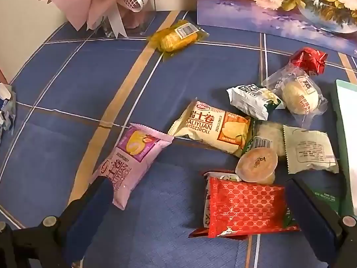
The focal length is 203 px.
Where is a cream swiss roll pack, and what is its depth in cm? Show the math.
Position in the image: (215, 129)
Edges: (180, 116), (249, 138)
Apparent size = √((249 - 180)² + (138 - 116)²) = 72 px
Physical size ≈ 9.1 cm
Depth = focal length · physical size / apparent size = 203 · 9.1 / 72 = 25.7 cm
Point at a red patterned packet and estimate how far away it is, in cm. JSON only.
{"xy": [245, 205], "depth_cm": 18.6}
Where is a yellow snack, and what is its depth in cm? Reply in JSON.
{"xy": [177, 38], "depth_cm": 35.3}
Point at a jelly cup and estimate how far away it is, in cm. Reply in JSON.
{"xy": [257, 164], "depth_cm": 21.0}
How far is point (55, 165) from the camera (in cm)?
24.6
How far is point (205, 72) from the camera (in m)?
0.344
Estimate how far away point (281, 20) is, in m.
0.384
